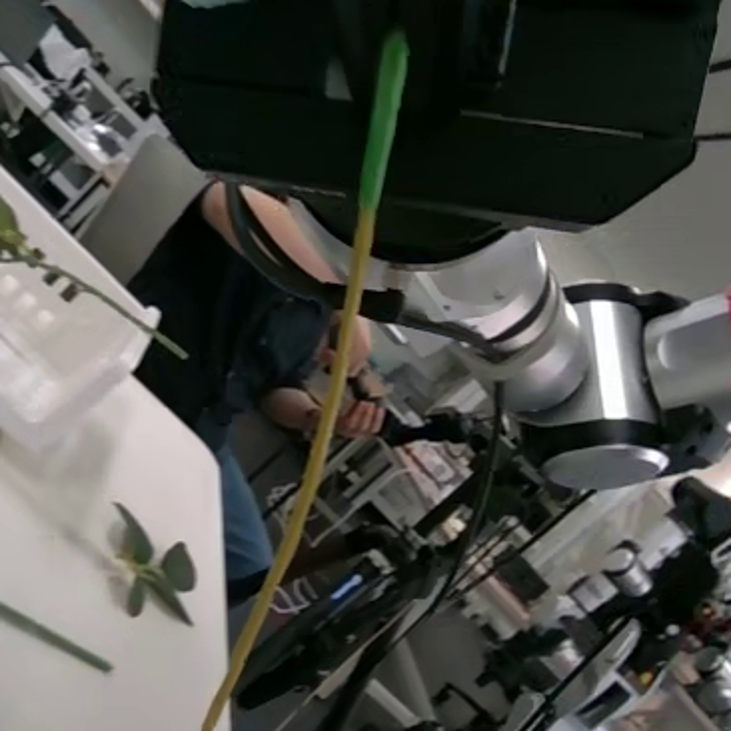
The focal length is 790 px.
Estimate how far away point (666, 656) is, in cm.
209.6
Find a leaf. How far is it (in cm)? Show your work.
Location: (178, 570)
Endpoints: (170, 551), (189, 590)
Span in pixels = √((189 − 170)² + (590 − 551)²) = 43 px
True span ≈ 4.0 cm
Distance from the camera = focal length × true span / span in pixels = 790 × 4.0 / 43 = 73.5 cm
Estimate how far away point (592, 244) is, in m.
5.586
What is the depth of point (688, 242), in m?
4.617
